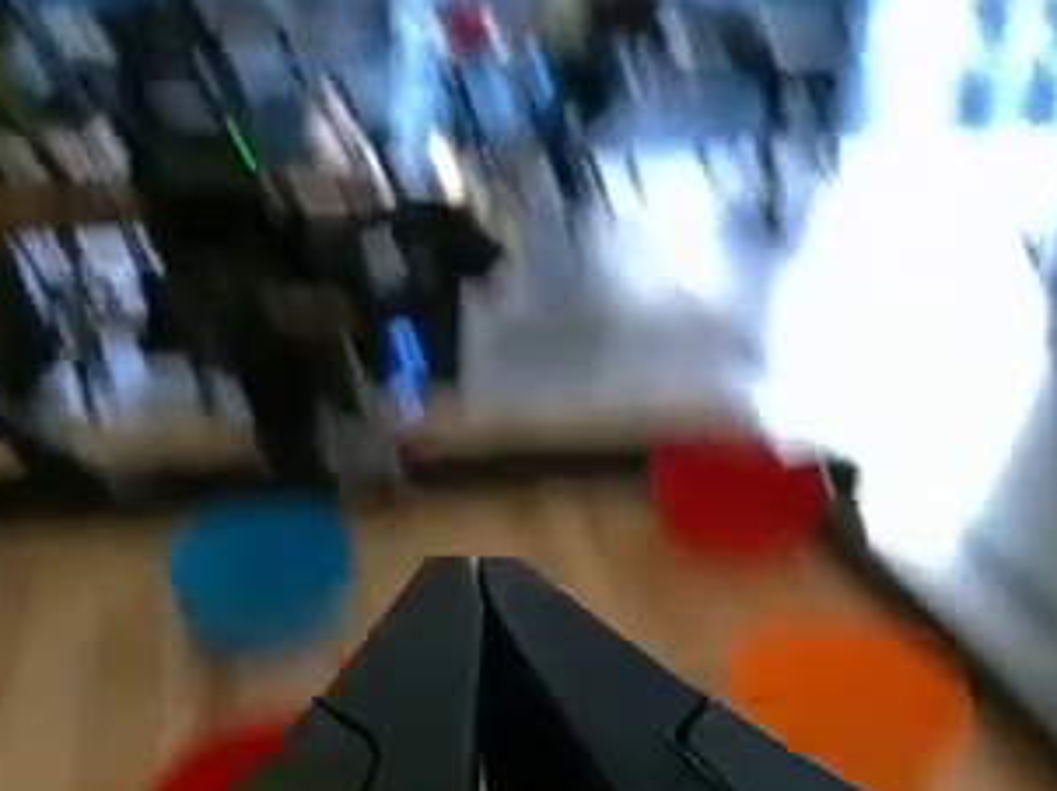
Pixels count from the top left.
**how wide the small round blue plastic bowl is? [millimetres]**
108 mm

